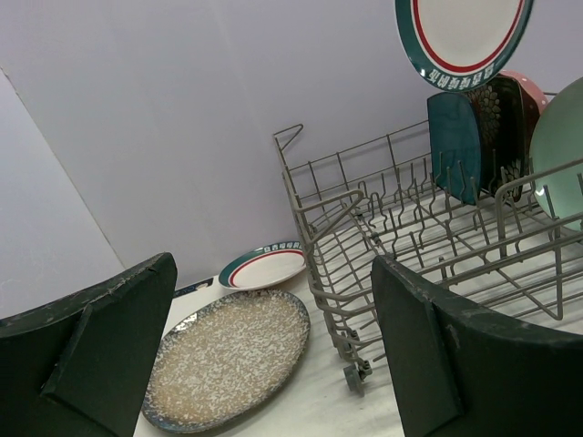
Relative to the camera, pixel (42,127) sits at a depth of 654 millimetres.
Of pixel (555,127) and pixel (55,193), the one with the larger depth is pixel (55,193).
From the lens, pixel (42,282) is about 521 millimetres away.
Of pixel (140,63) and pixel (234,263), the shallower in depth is pixel (140,63).
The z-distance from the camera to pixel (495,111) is 567 millimetres.
